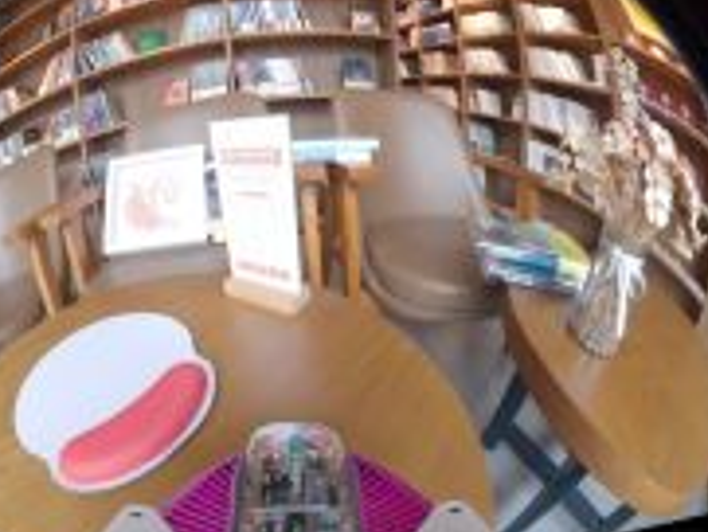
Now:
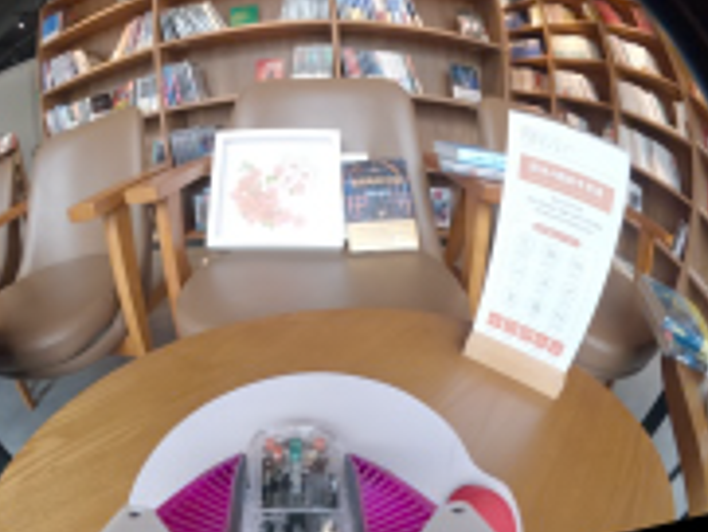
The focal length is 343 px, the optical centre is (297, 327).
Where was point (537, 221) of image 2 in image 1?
[240, 189]
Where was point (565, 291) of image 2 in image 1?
[271, 231]
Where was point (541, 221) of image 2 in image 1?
[242, 188]
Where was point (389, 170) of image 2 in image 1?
hidden
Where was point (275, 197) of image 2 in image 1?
[155, 207]
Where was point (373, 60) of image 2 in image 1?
[264, 68]
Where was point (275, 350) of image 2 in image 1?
[110, 307]
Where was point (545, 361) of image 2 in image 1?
[281, 287]
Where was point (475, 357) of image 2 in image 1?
[232, 294]
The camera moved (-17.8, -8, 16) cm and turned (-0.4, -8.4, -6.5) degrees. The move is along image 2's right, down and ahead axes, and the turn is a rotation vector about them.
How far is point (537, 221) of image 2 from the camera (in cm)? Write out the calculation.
Match in image 1: (240, 189)
Lens distortion: too large to triangulate
Estimated depth: about 20.5 cm
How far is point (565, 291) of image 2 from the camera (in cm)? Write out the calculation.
Match in image 1: (271, 231)
Lens distortion: too large to triangulate
Estimated depth: about 21.1 cm
